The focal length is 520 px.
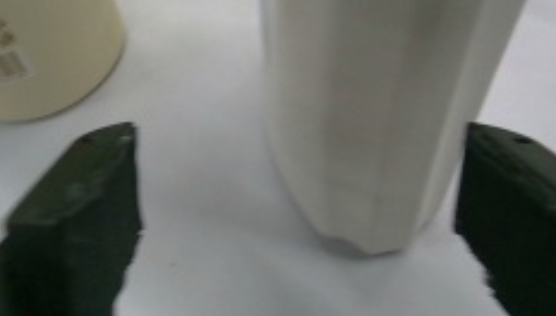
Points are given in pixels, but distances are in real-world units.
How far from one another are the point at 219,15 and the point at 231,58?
1.08 inches

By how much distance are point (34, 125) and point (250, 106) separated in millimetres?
87

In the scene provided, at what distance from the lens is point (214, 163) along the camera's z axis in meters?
0.191

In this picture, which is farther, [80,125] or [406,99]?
[80,125]

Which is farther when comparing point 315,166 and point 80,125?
point 80,125

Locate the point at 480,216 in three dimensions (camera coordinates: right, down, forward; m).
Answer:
(0.035, 0.010, 0.093)

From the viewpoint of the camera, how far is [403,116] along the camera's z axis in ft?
0.398

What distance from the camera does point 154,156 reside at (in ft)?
0.635

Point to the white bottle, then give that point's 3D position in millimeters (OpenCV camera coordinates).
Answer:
(399,32), at (24, -25, 103)

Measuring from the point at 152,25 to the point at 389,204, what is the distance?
0.142 metres

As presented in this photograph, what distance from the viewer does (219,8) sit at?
235mm

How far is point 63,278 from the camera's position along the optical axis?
0.222 ft

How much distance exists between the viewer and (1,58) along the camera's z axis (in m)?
0.173

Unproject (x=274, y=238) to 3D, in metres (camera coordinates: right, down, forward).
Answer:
(-0.001, 0.026, 0.175)

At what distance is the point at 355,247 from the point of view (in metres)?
0.171

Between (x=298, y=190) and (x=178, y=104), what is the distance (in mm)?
69

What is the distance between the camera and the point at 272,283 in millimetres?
166

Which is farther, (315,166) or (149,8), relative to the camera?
(149,8)
